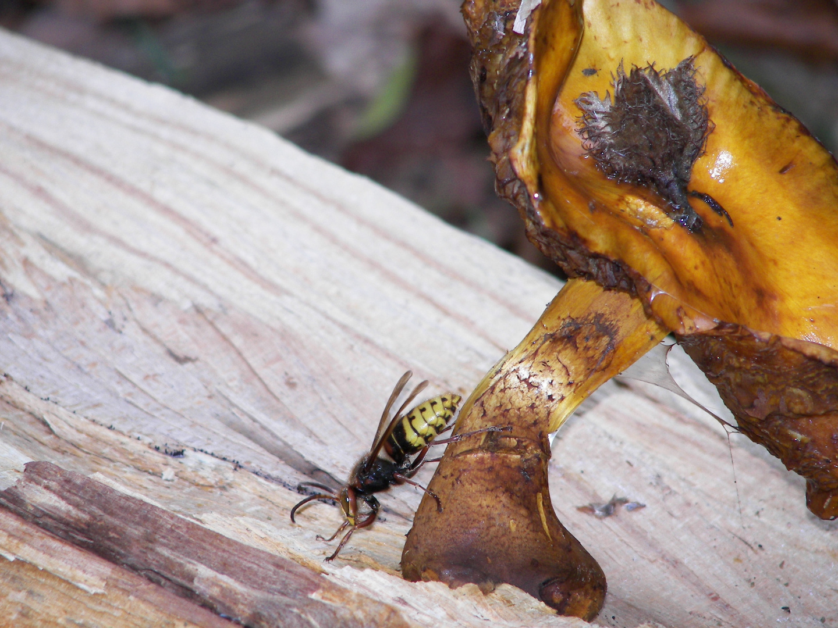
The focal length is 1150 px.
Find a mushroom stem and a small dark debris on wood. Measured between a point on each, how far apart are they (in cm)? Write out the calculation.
Mushroom stem: at (517, 458), depth: about 15.9 cm
Small dark debris on wood: at (610, 506), depth: about 17.8 cm
Difference across the image: about 1.9 cm
Depth difference = 17.8 - 15.9 = 1.9 cm
Total distance = sqrt(difference across the image^2 + depth difference^2) = sqrt(1.9^2 + 1.9^2) = 2.7 cm
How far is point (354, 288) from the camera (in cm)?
20.4
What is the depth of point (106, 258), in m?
0.20
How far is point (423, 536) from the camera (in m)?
0.16
